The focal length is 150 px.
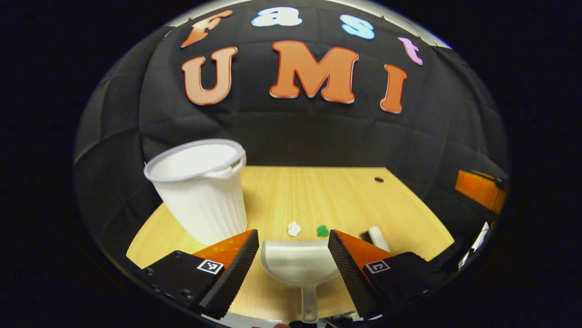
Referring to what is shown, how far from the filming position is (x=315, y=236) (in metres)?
0.305

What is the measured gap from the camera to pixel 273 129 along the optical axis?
0.531 meters

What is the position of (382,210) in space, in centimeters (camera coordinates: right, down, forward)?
(28.9, 16.3, 36.9)

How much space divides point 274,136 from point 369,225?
477 millimetres

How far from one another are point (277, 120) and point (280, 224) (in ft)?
1.325

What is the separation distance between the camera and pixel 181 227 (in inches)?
11.14

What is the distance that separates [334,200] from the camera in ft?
1.416

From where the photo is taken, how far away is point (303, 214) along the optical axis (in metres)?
0.380

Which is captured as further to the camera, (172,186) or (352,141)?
(352,141)

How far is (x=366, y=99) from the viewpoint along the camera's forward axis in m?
0.457

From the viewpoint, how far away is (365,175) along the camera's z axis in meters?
0.576

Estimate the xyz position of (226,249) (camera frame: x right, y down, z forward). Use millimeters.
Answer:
(-50, 74, 86)

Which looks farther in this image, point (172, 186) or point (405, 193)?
point (405, 193)

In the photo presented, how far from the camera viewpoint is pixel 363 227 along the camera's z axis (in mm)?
320

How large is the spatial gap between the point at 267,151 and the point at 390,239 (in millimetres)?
557

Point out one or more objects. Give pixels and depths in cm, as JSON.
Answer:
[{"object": "white dustpan", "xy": [300, 267], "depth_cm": 22.3}, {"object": "desk", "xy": [318, 195], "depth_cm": 45.5}, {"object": "white scrap", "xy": [294, 228], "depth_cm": 32.3}, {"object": "green scrap", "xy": [323, 231], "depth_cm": 31.4}, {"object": "white ribbed bin", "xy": [199, 192], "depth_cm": 17.4}]

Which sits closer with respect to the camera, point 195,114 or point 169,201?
point 169,201

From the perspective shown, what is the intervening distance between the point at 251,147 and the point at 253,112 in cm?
16.2
